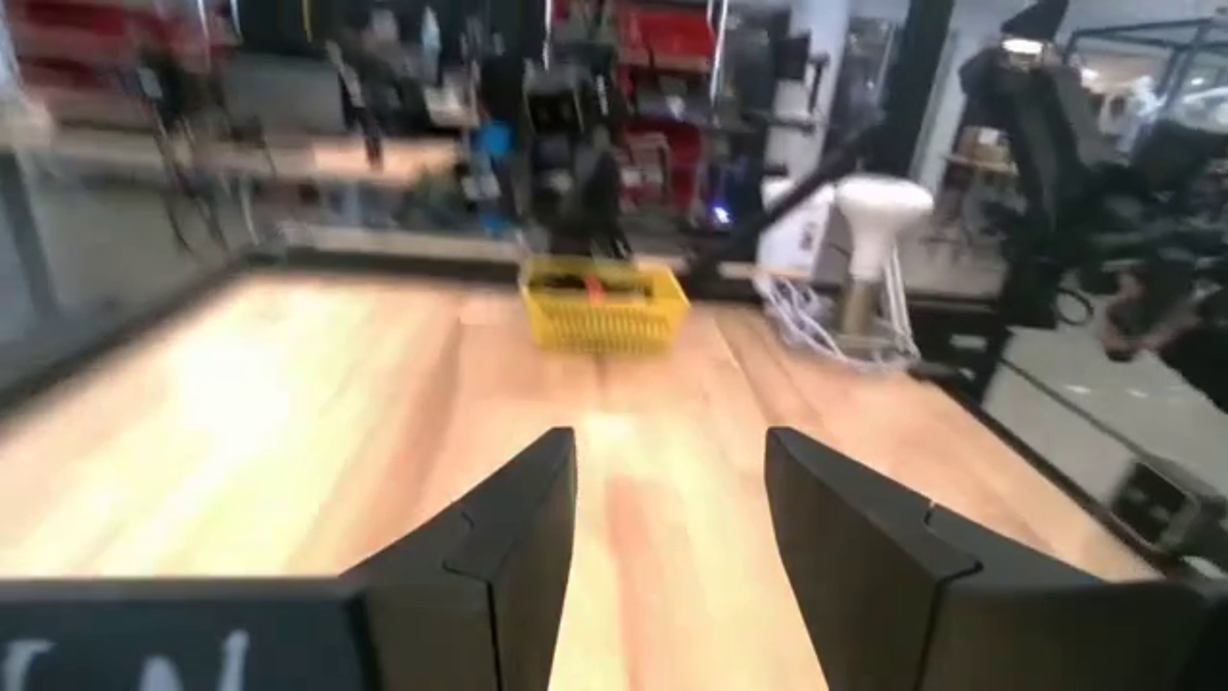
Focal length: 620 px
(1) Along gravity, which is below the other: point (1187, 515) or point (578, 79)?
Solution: Point (1187, 515)
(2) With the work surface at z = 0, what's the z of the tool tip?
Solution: Roughly 0.182 metres
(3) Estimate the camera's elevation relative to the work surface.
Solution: Roughly 0.242 metres
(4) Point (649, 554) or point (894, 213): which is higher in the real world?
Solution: Point (894, 213)
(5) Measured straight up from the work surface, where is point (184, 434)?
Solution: Roughly 0.000 metres
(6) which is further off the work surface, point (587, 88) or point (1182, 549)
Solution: Point (587, 88)
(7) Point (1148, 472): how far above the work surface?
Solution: Roughly 0.049 metres
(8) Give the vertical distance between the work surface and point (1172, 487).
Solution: Roughly 0.050 metres
